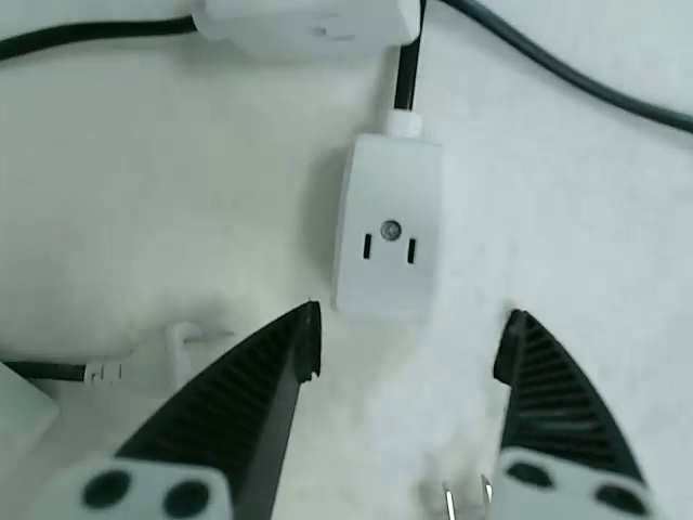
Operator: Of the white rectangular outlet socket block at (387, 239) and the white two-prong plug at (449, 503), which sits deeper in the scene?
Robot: The white two-prong plug.
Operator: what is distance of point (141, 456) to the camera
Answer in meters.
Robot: 0.079 m.
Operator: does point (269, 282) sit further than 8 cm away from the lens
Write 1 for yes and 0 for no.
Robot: 1
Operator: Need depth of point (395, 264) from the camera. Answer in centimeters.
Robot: 13.6 cm.
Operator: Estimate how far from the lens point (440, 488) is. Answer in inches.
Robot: 6.7 in.
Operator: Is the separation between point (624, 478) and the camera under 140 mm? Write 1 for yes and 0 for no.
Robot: 1
